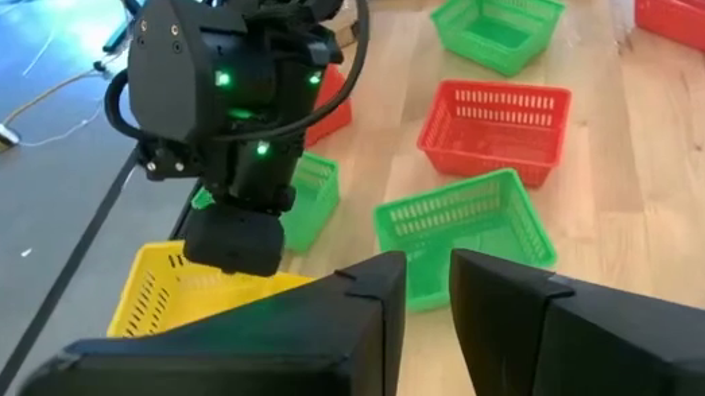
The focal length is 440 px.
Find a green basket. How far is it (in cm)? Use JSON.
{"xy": [496, 20], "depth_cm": 69.8}
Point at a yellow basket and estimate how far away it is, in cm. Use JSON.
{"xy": [179, 291], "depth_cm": 49.4}
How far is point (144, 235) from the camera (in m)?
1.706
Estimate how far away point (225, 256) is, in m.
0.283
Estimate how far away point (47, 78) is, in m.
2.568
